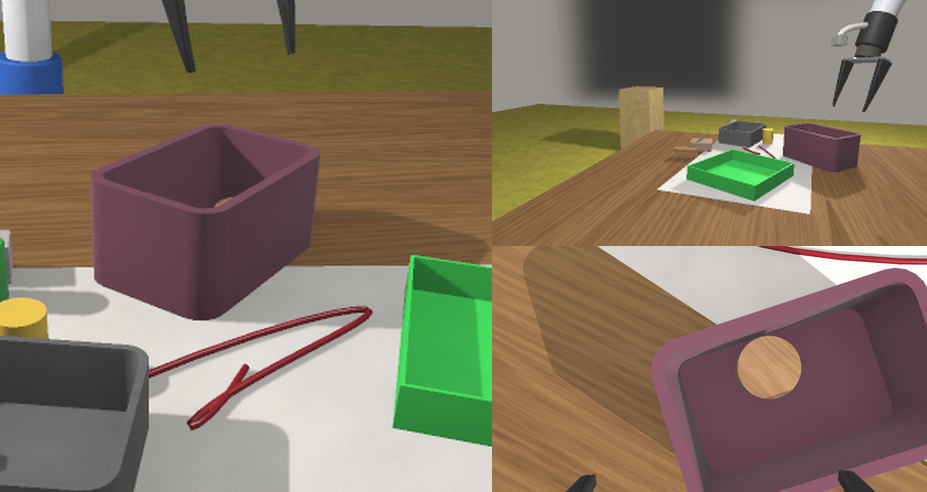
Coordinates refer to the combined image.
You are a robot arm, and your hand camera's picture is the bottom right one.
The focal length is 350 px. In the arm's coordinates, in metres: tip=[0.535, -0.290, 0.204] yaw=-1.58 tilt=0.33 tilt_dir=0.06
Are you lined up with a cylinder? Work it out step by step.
Cylinder: pixel (768, 367)
Spot straight below the gripper: (719, 428)
Offset right in the image ≈ 0.036 m
Offset up in the image ≈ 0.047 m
Image right, in the arm's axes = (cos(yaw), sin(yaw)) = (cos(-1.58), sin(-1.58)) = (-0.009, -1.000)
Image up, in the arm's axes = (-sin(yaw), cos(yaw)) = (1.000, -0.009)
Move = offset right × image right + offset up × image up = 0.036 × (-0.009, -1.000) + 0.047 × (1.000, -0.009) = (0.047, -0.036) m
New position = tip + move = (0.535, -0.290) + (0.047, -0.036) = (0.582, -0.326) m
Length of the move = √(0.047² + (-0.036)²) = 0.059 m
Lined up (within 0.02 m)? 0.059 ≥ 0.02, so no
